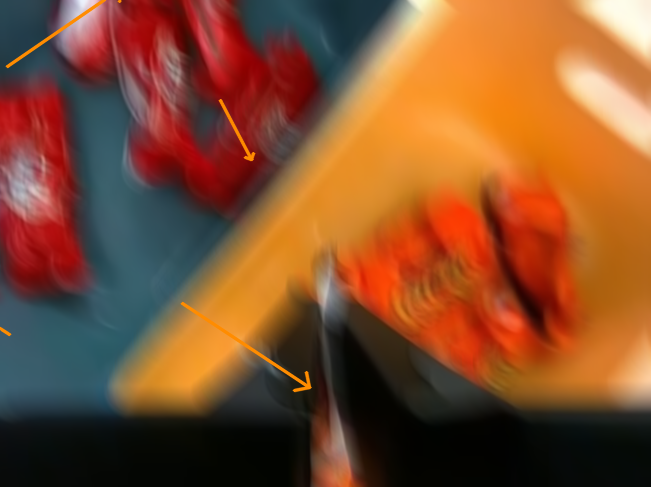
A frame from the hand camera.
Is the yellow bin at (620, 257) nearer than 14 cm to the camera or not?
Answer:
no
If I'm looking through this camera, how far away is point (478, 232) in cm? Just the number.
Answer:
19.8
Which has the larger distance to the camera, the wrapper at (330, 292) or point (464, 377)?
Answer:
wrapper at (330, 292)
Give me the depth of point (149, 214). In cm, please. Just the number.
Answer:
19.5
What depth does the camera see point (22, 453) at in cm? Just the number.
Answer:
3.2
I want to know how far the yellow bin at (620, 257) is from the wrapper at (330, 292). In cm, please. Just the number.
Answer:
14.8
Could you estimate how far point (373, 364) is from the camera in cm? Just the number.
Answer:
7.2
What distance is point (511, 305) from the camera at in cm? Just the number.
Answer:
19.4
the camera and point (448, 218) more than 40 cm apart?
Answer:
no
